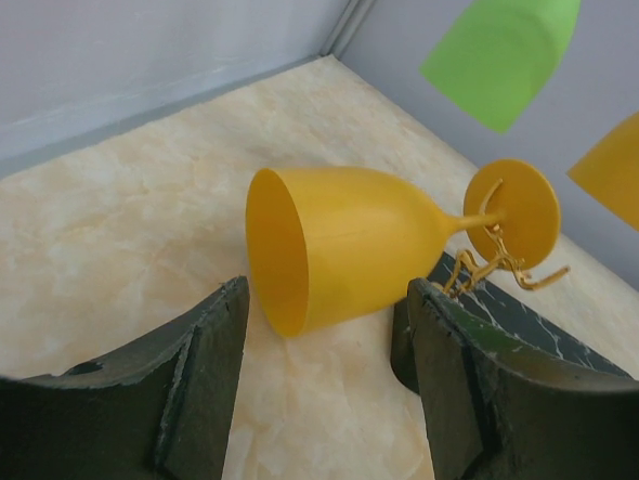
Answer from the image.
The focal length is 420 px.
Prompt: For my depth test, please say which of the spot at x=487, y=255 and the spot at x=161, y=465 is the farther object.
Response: spot at x=487, y=255

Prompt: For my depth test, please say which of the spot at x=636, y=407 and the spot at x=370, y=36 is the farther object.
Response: spot at x=370, y=36

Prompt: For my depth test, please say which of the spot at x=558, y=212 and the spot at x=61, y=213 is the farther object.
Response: spot at x=558, y=212

